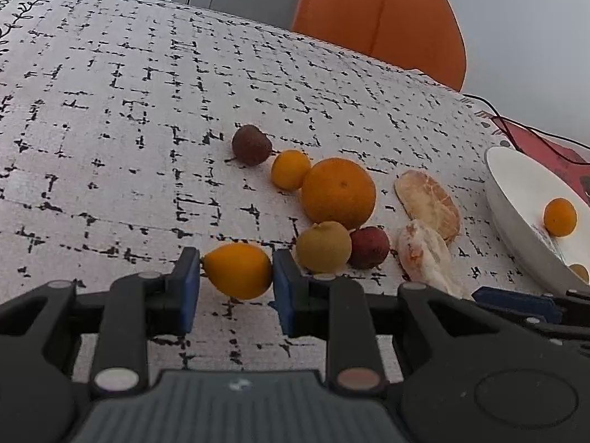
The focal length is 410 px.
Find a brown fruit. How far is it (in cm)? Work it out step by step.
Pixel: (253, 147)
Endpoints: (235, 133), (265, 160)
Span in pixels = √((265 − 235)² + (160 − 133)²) = 40 px
Physical span ≈ 2.5 cm
Distance = focal length × physical span / span in pixels = 410 × 2.5 / 40 = 25.6 cm
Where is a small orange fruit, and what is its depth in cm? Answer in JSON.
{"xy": [561, 220], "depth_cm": 30.5}
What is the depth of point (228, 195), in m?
0.231
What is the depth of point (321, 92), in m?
0.389
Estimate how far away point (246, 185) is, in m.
0.243
